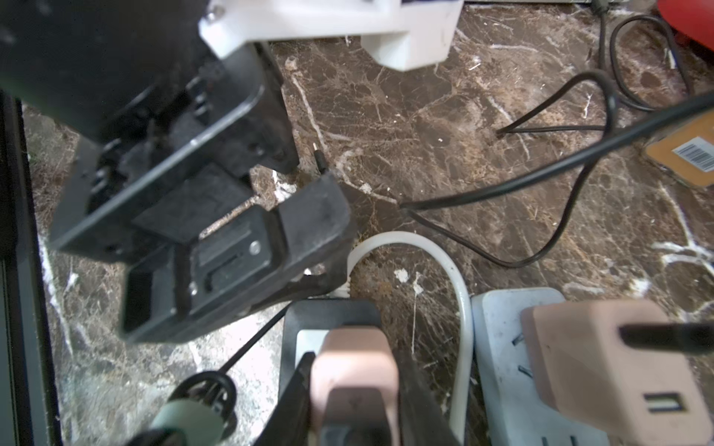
1. Say how far the pink charger at [350, 348] is from the white power strip at [497, 335].
a. 5.4 cm
b. 9.2 cm
b
2. Camera-to-pink charger at [350, 348] range?
a. 3.5 cm
b. 7.6 cm
c. 16.3 cm
b
3. Who's closer to the camera, the white power strip at [497, 335] or point [189, 48]?
a. the white power strip at [497, 335]
b. point [189, 48]
b
4. Depth reading at point [244, 57]?
a. 3.0 cm
b. 6.4 cm
c. 1.4 cm
b
5. From this vantage point, how far off is point [324, 406]?
a. 14.5 cm
b. 6.8 cm
b
6. Camera-to-point [324, 378] range?
a. 14.0 cm
b. 7.0 cm
b
